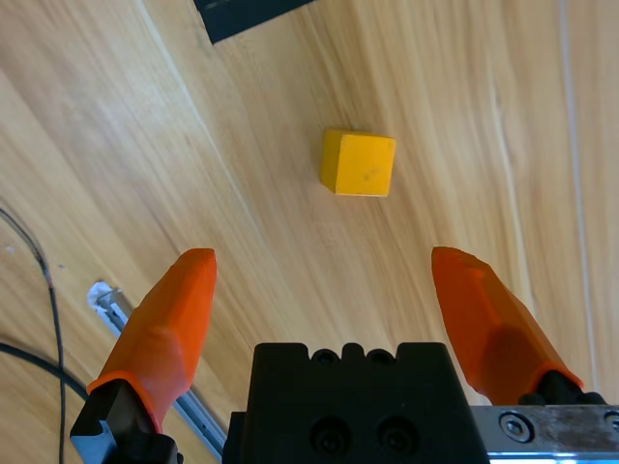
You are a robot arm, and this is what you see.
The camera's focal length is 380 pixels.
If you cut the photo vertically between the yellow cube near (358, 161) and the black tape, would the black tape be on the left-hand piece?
yes
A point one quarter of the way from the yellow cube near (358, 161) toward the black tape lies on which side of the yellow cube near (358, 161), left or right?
left
